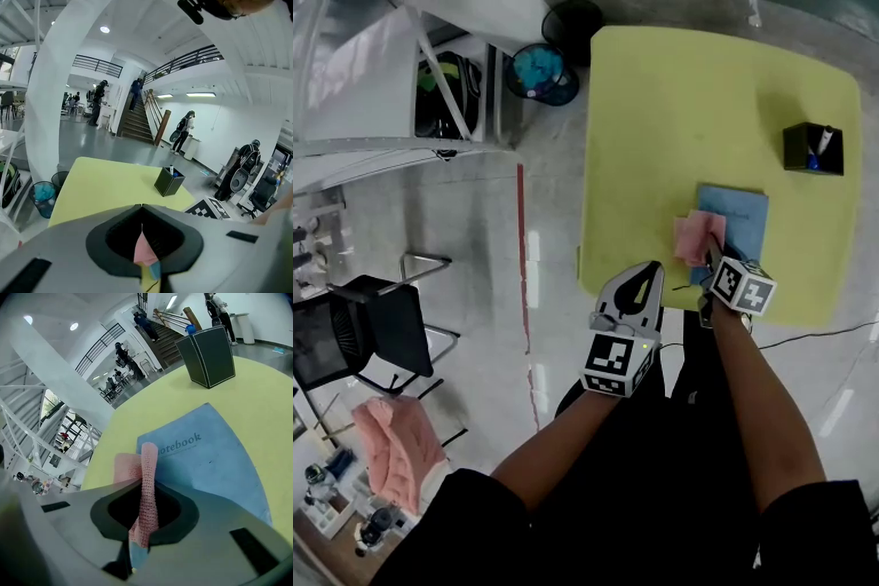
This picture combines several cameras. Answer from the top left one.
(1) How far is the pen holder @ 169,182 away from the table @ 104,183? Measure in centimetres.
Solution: 27.6 centimetres.
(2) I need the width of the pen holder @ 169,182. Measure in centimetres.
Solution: 11.2 centimetres.
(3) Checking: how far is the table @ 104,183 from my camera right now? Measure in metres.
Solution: 0.384 metres.
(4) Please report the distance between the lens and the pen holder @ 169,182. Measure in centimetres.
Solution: 40.7 centimetres.
